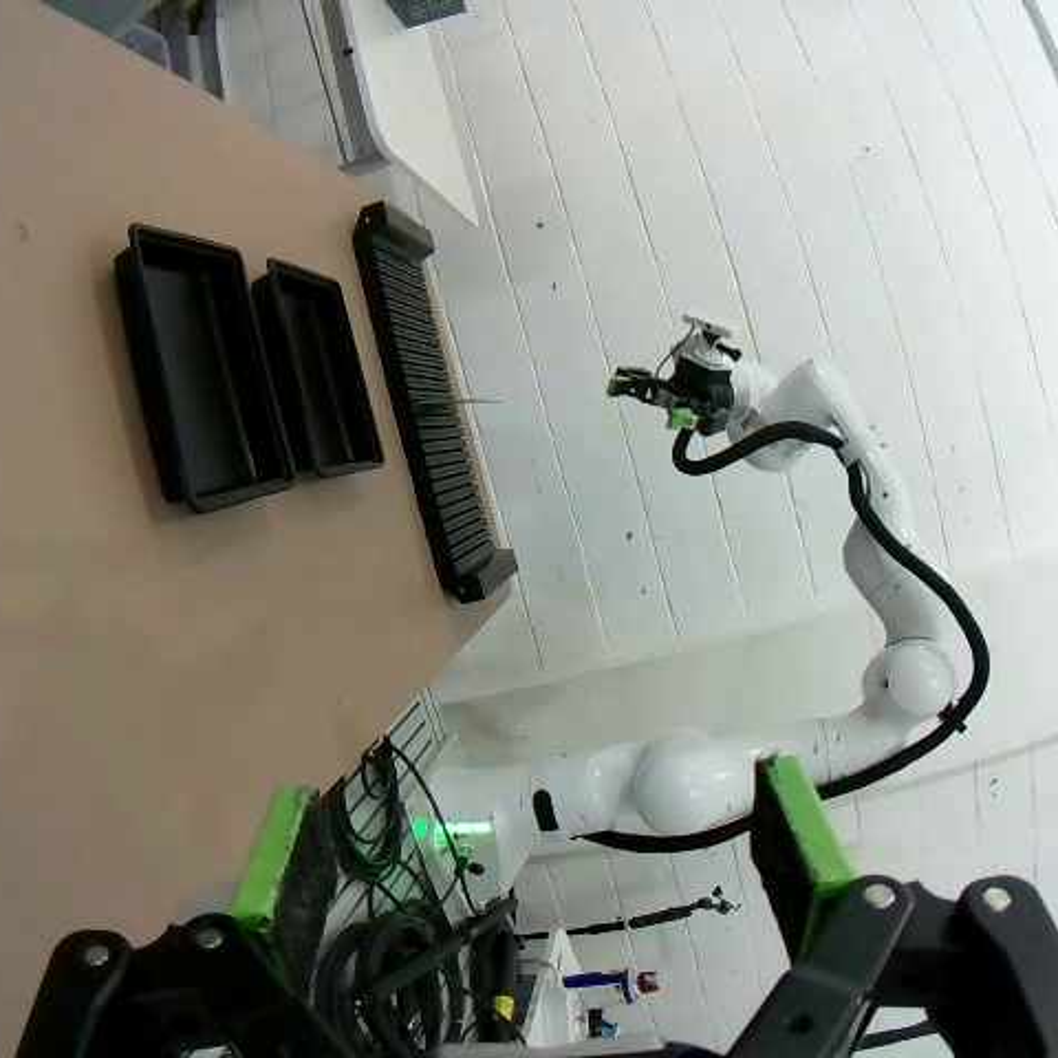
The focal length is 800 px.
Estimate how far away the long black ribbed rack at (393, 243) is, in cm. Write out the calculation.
Real size ~ 47.7 cm
Opposite edges: (381, 204), (484, 599)
Size in the image = sqrt((484 - 381)**2 + (599 - 204)**2) = 408 px
Depth = focal length * real size / size in the image = 800 * 47.7 / 408 = 93.5 cm
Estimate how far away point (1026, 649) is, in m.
1.857
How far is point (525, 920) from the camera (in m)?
2.217
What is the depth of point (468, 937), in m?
0.956
